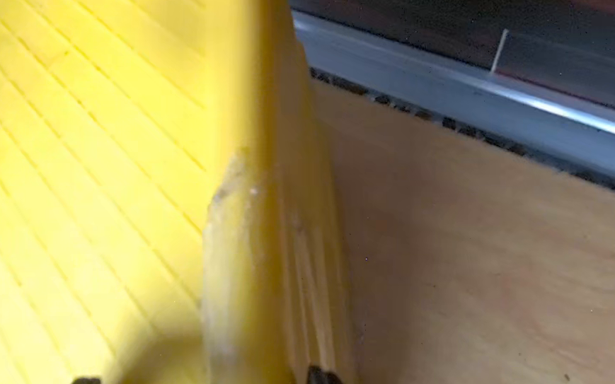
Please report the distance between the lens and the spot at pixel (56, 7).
12.0 cm

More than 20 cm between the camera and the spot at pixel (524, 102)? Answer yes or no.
yes

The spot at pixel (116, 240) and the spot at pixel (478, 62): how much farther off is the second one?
23.5 cm

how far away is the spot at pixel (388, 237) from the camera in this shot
31.7 cm

